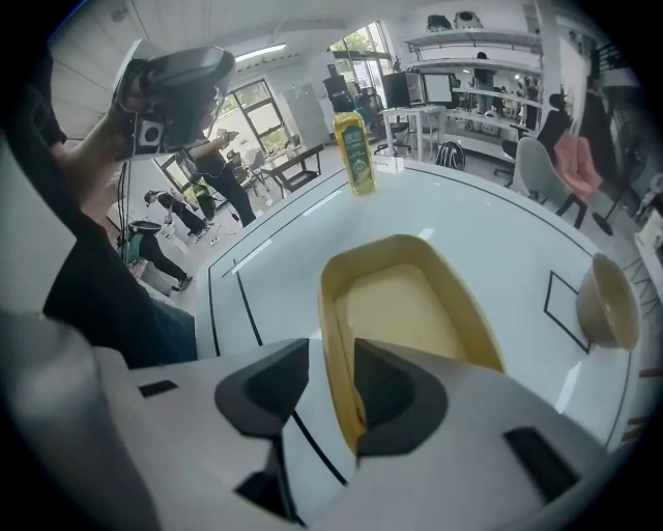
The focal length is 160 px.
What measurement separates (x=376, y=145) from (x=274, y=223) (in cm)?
340.8

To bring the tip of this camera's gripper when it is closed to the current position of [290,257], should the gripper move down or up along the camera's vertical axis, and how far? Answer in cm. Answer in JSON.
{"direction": "up", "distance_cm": 6.0}

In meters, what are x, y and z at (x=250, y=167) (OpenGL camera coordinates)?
(-1.513, 1.781, -2.486)

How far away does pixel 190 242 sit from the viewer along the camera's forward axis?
2983 millimetres

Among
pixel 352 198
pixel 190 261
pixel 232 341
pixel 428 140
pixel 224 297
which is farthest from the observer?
pixel 190 261

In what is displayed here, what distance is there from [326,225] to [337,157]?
340.7cm

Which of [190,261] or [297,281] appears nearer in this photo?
[297,281]

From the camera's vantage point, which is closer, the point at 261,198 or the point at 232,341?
the point at 232,341

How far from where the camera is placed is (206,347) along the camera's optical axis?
188 mm

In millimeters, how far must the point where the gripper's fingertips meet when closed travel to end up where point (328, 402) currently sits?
77

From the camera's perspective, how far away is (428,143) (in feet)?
6.297

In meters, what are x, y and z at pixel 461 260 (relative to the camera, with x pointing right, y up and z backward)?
(0.156, 0.001, -0.154)

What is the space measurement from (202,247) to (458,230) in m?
3.469

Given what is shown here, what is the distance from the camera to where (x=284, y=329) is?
175mm

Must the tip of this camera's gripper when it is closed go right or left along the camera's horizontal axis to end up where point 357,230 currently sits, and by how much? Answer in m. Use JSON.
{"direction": "right", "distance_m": 0.050}

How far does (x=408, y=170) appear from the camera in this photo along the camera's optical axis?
29.9cm

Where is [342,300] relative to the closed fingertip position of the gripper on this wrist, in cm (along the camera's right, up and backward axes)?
(1.9, 1.5, -4.7)

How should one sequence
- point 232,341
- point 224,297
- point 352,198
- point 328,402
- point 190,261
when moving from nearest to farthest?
1. point 328,402
2. point 232,341
3. point 224,297
4. point 352,198
5. point 190,261

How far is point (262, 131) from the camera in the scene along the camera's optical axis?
3.368 metres

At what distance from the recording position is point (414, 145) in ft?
6.812

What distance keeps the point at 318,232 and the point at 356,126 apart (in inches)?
7.32

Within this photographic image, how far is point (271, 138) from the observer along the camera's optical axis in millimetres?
3606

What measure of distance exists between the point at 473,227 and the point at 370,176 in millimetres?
194

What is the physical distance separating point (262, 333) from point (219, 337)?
0.285 feet

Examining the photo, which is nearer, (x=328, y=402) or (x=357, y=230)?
(x=328, y=402)

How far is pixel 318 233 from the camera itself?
0.263m

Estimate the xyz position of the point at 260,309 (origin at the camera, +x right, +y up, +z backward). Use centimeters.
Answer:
(-9.8, -6.7, -20.3)
